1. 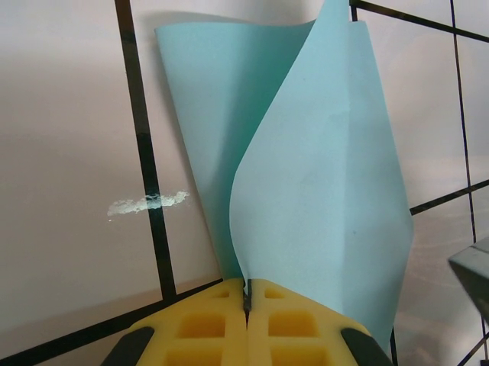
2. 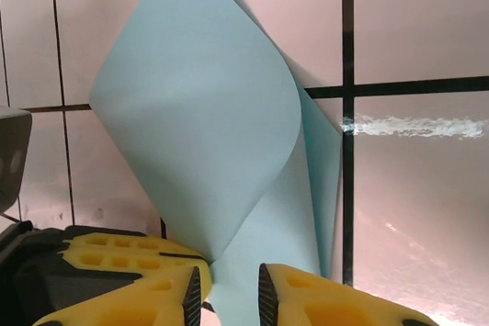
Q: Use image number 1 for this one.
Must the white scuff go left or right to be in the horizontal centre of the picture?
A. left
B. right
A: B
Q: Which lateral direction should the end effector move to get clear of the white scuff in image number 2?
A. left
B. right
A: A
